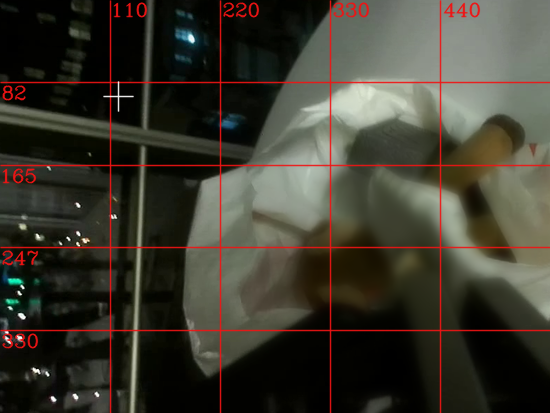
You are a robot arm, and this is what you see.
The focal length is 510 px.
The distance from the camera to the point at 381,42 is 53.3 centimetres.
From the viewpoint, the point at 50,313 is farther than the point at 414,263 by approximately 312.9 centimetres.
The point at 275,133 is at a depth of 73.2 centimetres.
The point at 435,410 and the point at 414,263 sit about 7.8 centimetres from each other.
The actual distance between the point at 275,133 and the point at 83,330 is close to 299.3 centimetres.
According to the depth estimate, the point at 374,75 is 54.0 centimetres from the camera.
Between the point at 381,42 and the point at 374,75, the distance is 3.4 centimetres.
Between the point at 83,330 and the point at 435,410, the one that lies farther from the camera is the point at 83,330.
